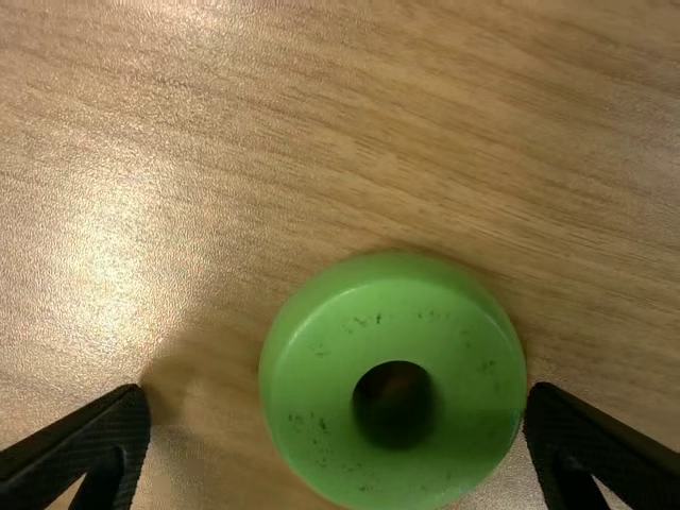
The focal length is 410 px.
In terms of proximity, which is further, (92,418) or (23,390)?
(23,390)

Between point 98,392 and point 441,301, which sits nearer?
point 441,301

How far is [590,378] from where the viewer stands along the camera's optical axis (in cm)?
9.6

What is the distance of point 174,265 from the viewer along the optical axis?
0.09 meters

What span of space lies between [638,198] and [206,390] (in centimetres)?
10.6

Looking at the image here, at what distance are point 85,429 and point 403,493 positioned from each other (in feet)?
0.20

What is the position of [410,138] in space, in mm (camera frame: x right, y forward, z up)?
(16, 87, 25)

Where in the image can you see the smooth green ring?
(320,426)

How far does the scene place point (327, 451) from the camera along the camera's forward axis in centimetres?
7.7

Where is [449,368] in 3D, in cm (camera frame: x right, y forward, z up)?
(2.1, 7.5, -2.0)

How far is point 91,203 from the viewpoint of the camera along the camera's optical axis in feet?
0.29

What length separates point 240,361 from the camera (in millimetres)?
95

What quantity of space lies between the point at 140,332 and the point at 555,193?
0.319 ft

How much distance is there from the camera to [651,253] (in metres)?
0.09

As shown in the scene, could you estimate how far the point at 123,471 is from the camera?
0.278ft

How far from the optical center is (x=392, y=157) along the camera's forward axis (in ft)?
0.29

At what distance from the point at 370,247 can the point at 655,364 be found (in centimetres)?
7.3

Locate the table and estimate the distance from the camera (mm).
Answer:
(510, 128), 86 mm
